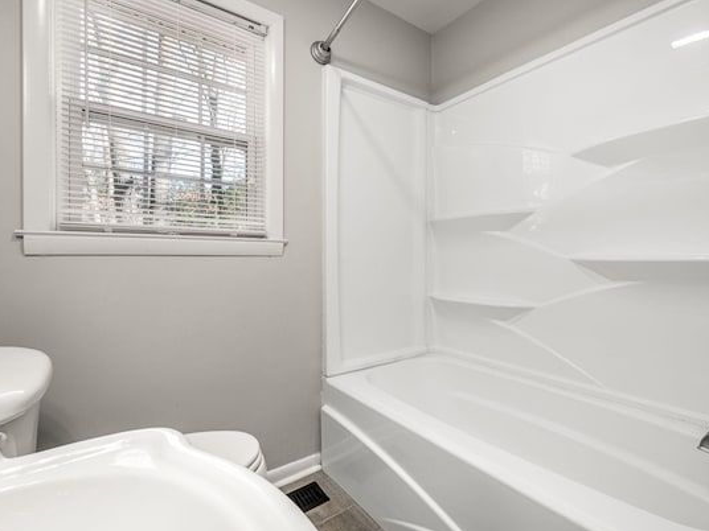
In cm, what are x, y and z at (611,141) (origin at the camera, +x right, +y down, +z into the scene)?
(108, -52, 136)

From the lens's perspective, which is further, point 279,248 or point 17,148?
point 279,248

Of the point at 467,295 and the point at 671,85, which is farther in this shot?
the point at 467,295

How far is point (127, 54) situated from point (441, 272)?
1.88m

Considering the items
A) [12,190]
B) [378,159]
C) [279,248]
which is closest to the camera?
[12,190]

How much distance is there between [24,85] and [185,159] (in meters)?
0.50

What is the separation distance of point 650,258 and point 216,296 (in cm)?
176

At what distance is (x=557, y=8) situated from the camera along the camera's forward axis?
1.60 m

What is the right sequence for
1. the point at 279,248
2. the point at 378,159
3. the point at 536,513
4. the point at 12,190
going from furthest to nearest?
the point at 378,159 → the point at 279,248 → the point at 12,190 → the point at 536,513

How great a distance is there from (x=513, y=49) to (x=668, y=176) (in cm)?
105

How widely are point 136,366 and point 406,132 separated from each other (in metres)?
1.86

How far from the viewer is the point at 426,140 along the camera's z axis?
2.20 m

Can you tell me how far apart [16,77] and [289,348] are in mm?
1401

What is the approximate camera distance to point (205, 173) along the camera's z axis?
1534 millimetres

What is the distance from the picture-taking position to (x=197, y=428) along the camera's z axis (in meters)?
1.50

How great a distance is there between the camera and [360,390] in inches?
63.4

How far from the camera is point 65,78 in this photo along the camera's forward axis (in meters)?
1.25

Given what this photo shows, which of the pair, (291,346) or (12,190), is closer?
(12,190)

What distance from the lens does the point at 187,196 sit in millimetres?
1484

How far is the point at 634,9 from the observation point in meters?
1.35

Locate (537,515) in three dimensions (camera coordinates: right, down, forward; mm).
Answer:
(475, 645, 867)

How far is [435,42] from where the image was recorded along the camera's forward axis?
2.24 metres

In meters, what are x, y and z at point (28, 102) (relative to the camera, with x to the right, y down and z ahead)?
(-1.06, -0.54, 1.17)
